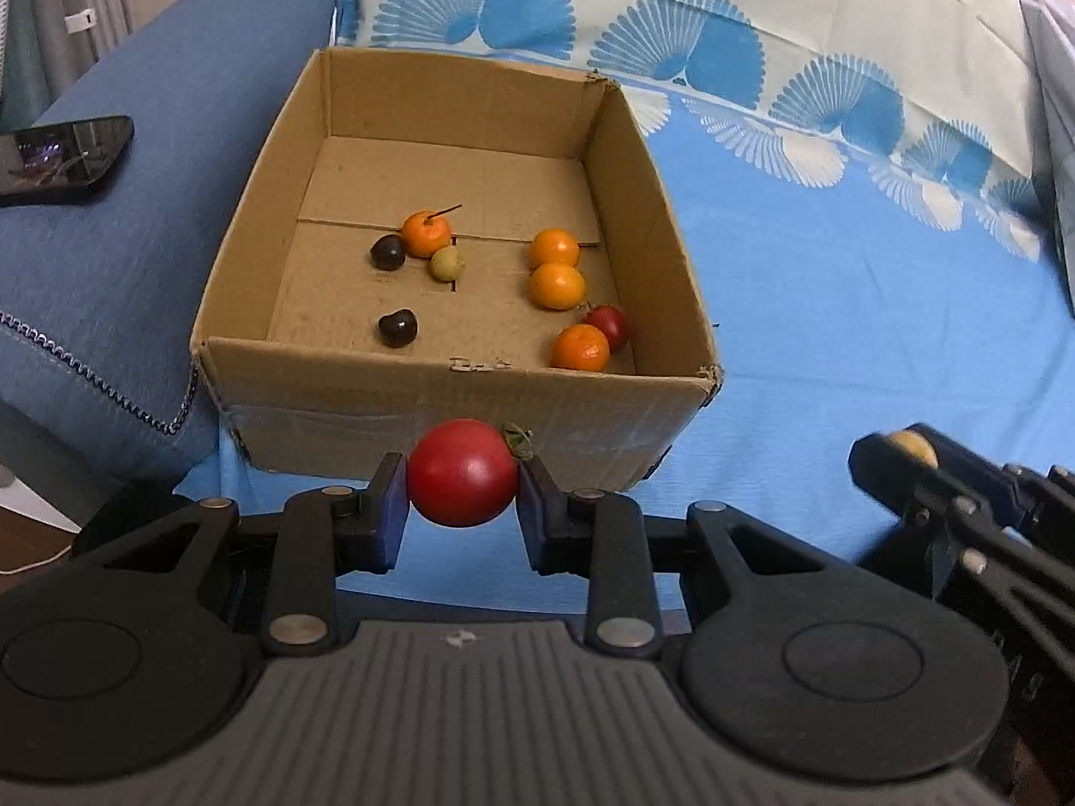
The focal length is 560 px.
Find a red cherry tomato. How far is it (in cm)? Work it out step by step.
Position in the image: (462, 473)
Opposite edges: (461, 419), (461, 526)
Size in the image = 526 - 419 = 107 px
Actual size ≈ 2.8 cm
Depth = focal length × actual size / size in the image = 560 × 2.8 / 107 = 14.7 cm
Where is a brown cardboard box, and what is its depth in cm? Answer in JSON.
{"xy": [374, 138], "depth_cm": 53.8}
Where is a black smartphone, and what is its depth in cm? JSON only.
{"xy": [37, 165], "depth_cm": 26.9}
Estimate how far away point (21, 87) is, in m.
0.590
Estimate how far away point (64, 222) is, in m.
0.267
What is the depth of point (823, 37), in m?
0.624
